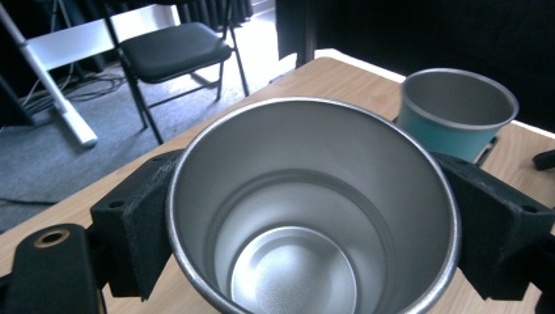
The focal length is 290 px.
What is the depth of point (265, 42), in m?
2.041
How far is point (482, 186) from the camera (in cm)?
7.2
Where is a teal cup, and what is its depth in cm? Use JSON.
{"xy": [454, 114], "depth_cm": 26.7}
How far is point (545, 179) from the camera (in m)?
0.366
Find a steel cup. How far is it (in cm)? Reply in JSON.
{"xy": [308, 216], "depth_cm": 12.2}
